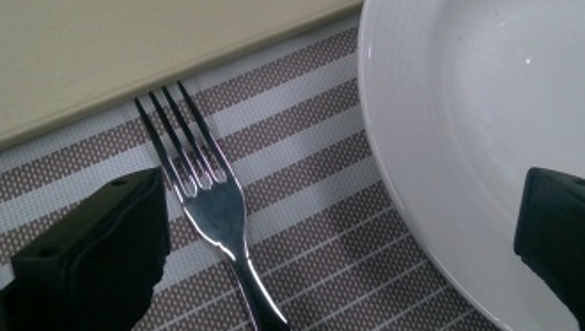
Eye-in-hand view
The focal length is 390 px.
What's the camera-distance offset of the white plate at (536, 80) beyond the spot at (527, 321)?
47 millimetres
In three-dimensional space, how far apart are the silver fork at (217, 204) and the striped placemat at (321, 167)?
45 millimetres
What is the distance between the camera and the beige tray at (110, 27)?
167 millimetres
